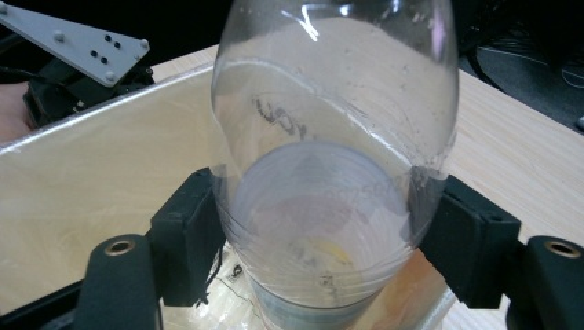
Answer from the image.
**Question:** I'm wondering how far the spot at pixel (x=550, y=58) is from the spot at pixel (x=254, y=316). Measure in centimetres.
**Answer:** Looks like 200.1 cm.

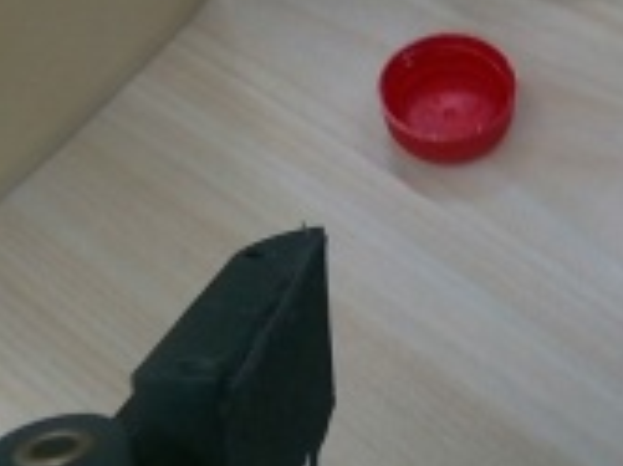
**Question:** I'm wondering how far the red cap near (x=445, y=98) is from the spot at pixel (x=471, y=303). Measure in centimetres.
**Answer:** Looks like 5.6 cm.

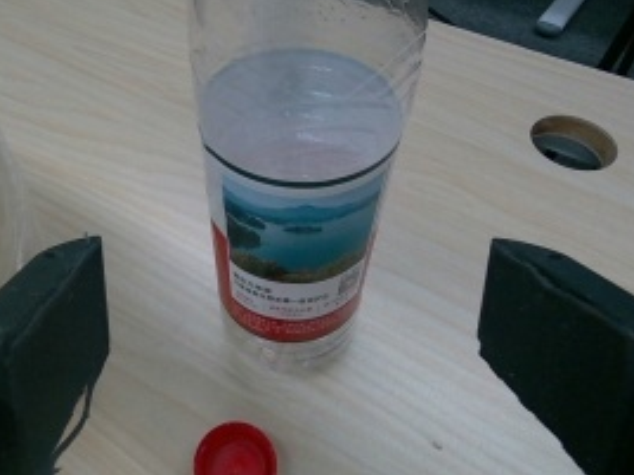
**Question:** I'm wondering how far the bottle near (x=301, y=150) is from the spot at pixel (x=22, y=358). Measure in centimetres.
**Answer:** Looks like 8.5 cm.

